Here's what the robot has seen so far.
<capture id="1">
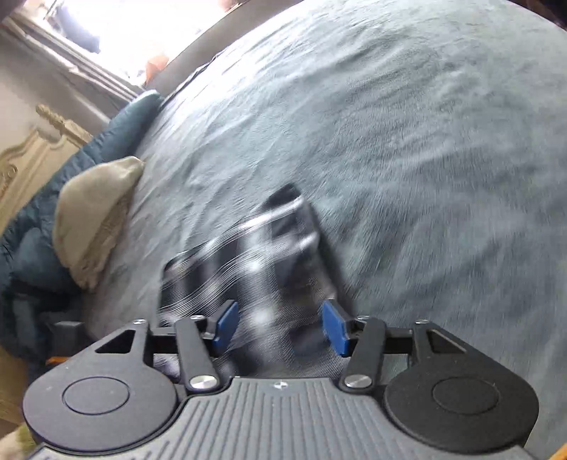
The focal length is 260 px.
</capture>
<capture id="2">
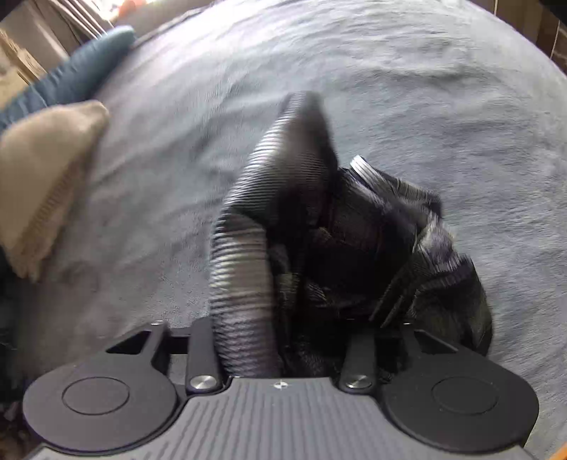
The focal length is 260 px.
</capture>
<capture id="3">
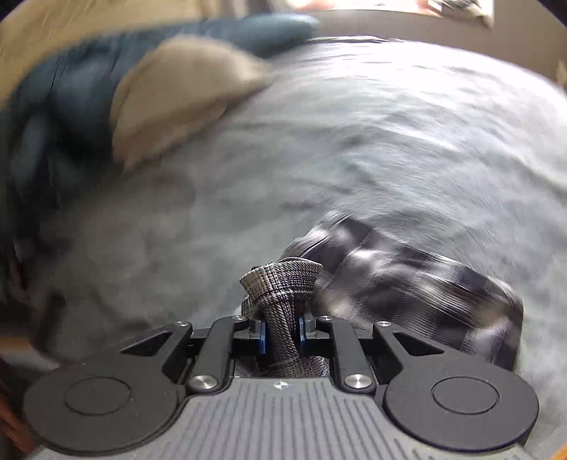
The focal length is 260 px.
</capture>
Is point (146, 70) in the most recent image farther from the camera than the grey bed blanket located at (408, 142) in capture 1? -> Yes.
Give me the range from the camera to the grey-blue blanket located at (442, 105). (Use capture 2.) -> 289 millimeters.
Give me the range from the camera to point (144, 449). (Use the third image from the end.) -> 33 millimeters.
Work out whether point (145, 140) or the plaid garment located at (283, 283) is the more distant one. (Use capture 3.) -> Point (145, 140).
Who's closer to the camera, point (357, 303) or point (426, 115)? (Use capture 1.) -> Point (357, 303).
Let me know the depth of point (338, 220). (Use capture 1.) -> 252 millimeters.
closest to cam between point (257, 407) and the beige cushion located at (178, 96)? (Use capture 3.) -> Point (257, 407).
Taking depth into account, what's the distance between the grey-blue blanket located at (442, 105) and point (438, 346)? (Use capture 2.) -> 365 millimeters.
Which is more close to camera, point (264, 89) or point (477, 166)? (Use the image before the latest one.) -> Point (477, 166).
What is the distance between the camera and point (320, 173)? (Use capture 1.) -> 295 millimeters.
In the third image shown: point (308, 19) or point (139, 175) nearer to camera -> Point (139, 175).
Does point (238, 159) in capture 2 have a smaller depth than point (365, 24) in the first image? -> Yes.
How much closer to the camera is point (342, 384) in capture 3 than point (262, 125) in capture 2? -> 295 millimeters.
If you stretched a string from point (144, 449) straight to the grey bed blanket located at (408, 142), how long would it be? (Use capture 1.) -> 298 millimeters.
